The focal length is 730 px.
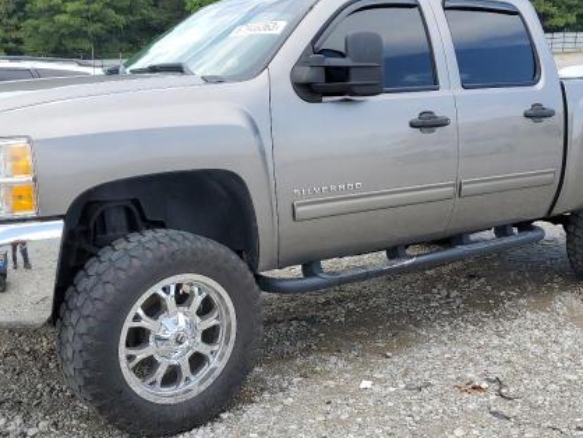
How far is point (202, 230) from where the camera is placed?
11.8 ft

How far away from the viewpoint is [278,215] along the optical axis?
3.41 m

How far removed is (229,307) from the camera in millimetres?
3230

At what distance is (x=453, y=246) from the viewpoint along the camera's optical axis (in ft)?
14.6

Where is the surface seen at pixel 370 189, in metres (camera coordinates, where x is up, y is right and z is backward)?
(0.15, 0.40, -3.68)

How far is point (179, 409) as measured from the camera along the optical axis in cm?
312

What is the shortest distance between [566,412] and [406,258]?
1159mm

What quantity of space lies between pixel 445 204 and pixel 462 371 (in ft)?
3.01

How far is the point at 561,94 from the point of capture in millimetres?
4624

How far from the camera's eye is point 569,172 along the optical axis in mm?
4674

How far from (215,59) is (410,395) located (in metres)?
1.93

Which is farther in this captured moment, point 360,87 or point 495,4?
point 495,4

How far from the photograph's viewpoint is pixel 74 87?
3088mm

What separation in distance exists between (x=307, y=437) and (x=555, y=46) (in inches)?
2906

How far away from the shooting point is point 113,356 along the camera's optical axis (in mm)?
2901

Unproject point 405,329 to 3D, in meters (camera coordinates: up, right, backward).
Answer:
(-0.69, 0.70, -4.51)

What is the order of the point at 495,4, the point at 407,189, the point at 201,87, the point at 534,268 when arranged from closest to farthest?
the point at 201,87 → the point at 407,189 → the point at 495,4 → the point at 534,268

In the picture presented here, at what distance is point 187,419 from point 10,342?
163 cm

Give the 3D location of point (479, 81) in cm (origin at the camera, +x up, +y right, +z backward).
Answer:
(80, 109, -424)

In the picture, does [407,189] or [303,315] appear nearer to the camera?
[407,189]

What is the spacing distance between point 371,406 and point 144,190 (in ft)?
4.82

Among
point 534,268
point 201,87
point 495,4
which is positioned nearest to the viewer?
point 201,87
